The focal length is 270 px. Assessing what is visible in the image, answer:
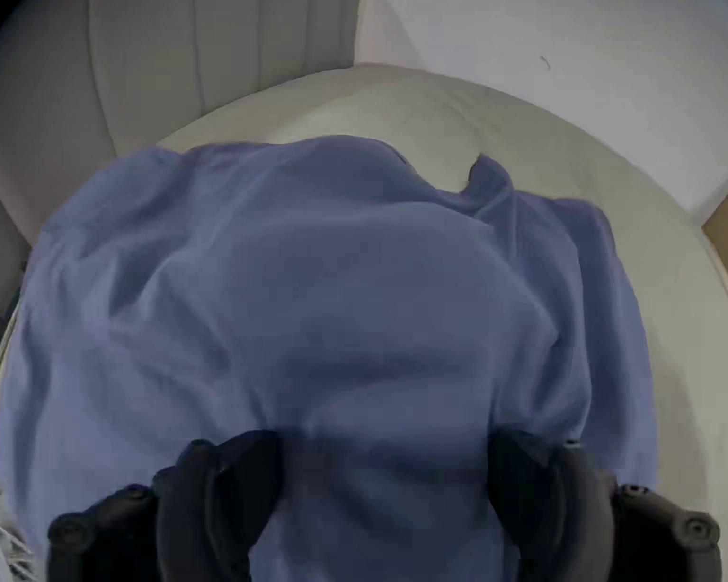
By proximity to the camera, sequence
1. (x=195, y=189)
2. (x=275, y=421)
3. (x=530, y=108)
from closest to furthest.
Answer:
(x=275, y=421), (x=195, y=189), (x=530, y=108)

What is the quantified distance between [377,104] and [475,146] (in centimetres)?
13.6

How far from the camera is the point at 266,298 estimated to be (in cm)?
14.4

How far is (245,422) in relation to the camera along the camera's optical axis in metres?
0.121

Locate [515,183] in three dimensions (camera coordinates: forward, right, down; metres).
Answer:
(0.190, 0.123, -0.093)

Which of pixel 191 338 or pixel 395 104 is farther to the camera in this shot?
pixel 395 104

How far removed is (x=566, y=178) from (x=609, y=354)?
0.695 feet

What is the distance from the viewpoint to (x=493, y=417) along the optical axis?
11.9cm

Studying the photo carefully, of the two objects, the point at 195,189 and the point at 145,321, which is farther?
the point at 195,189

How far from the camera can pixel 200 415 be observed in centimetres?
12.2

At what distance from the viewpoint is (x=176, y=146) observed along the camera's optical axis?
0.744 feet

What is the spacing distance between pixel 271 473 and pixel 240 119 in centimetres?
33.9

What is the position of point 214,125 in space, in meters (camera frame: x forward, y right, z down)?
(0.255, -0.180, -0.202)

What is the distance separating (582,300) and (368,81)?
45.2 cm

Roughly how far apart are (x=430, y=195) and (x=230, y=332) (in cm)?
16.2

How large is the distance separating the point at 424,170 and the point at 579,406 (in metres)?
0.190

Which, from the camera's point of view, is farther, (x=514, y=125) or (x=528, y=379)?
(x=514, y=125)

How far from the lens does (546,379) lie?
0.128 meters

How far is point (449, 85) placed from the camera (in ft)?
1.367

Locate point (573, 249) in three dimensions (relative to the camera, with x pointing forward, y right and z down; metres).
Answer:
(0.175, 0.169, -0.038)

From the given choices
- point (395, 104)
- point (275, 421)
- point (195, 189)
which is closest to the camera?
point (275, 421)

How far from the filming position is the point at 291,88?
0.343m

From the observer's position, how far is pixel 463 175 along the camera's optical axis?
18.6 centimetres
